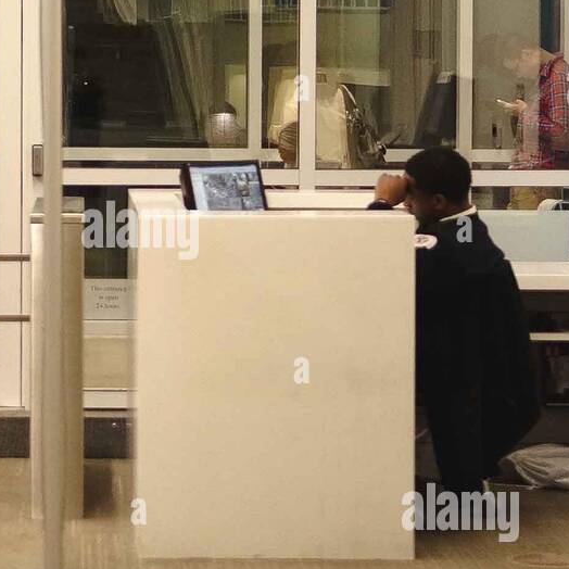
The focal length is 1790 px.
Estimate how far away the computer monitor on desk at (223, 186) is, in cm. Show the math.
Opposite edges: (180, 186), (264, 186)
Actual size ~ 25.4 cm
Size in pixels = 264 - 180 = 84 px
Depth = focal length * actual size / size in pixels = 1790 * 25.4 / 84 = 541.3 cm
